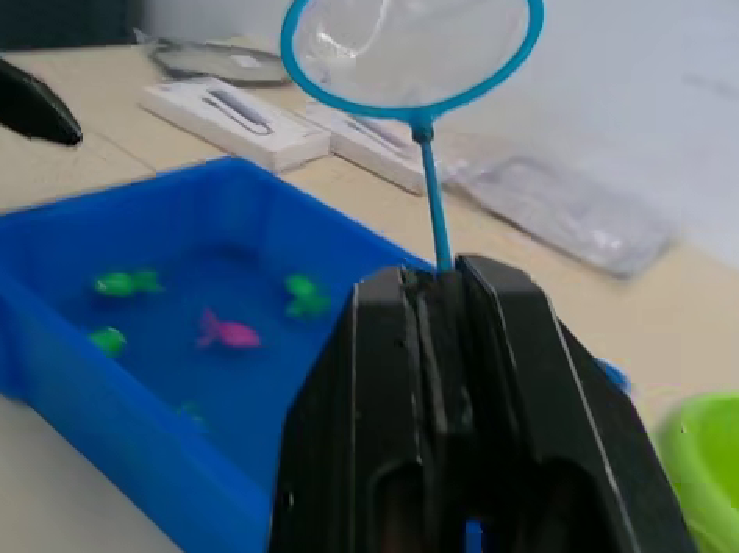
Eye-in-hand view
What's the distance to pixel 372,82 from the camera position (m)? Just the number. 0.176
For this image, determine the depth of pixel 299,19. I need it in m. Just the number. 0.185
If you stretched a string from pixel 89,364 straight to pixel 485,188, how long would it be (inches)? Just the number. 20.4
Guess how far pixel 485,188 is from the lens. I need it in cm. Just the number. 69.3
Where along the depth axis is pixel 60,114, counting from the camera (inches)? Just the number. 13.1
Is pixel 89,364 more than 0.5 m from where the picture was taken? no
